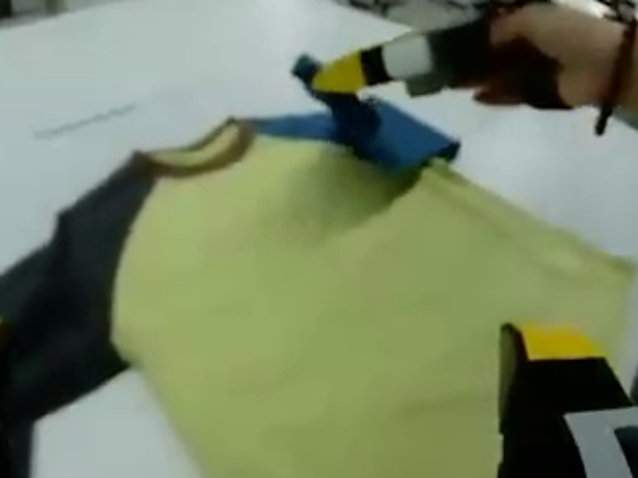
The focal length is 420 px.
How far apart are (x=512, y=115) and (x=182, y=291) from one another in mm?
490

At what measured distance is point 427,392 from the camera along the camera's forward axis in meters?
0.237

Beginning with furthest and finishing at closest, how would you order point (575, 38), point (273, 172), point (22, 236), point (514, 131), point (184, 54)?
point (184, 54) → point (514, 131) → point (273, 172) → point (22, 236) → point (575, 38)

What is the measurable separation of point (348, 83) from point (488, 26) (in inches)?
4.08

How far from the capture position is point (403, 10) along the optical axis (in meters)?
3.614

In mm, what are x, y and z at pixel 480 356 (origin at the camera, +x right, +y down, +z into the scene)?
(108, 81, 258)

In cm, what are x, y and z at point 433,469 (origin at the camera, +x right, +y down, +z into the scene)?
(6.7, 12.9, 20.1)

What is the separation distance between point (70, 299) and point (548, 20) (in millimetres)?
346

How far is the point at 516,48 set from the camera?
21.8cm

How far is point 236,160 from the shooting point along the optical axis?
0.380 metres

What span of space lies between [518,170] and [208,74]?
42.1 cm

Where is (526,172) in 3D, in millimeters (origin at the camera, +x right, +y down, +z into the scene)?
(232, -61, 422)

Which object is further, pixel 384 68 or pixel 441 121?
pixel 441 121

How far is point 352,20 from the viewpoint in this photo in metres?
0.807

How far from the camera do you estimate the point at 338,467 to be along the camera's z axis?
20.1 centimetres

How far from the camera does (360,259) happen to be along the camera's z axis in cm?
31.1

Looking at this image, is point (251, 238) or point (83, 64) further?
point (83, 64)

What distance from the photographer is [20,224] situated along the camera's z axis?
0.288m

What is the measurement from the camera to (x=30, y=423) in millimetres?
181

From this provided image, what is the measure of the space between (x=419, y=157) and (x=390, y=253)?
130 millimetres

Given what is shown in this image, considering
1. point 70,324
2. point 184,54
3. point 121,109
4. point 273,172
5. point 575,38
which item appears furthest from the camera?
point 184,54

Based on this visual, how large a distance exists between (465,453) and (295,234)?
20.0 cm
